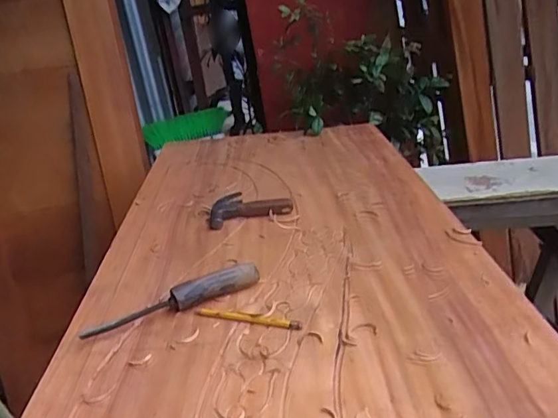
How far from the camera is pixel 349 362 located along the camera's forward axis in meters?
0.578

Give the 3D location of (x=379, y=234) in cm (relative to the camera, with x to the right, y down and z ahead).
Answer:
(16.8, 4.3, 87.2)

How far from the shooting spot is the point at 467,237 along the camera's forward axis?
809 millimetres

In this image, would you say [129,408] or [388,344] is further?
[388,344]

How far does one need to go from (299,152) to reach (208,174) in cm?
21.7

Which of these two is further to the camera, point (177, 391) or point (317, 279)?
point (317, 279)

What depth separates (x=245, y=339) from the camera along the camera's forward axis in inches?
24.91

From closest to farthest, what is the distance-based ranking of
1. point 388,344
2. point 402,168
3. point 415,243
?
1. point 388,344
2. point 415,243
3. point 402,168

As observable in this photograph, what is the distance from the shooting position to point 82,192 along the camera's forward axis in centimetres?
155.6

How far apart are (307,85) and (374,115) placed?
0.776 feet

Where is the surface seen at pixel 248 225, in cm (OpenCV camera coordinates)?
(-5.2, 2.8, 90.7)

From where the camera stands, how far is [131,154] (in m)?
1.567

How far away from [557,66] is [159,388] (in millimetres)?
1549

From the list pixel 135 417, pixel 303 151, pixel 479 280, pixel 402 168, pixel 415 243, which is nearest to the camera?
pixel 135 417

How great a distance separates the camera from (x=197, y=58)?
219.5 cm

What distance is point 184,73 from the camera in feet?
5.947

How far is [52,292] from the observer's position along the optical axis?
1542 millimetres

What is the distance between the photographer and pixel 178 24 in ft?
5.501

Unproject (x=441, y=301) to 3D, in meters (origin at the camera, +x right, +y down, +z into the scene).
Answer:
(0.209, 0.119, 0.674)

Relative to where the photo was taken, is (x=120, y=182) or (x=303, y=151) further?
(x=120, y=182)

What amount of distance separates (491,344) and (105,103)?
4.147 ft

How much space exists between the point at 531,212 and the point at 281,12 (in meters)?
0.789

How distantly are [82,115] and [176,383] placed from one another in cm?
113.9
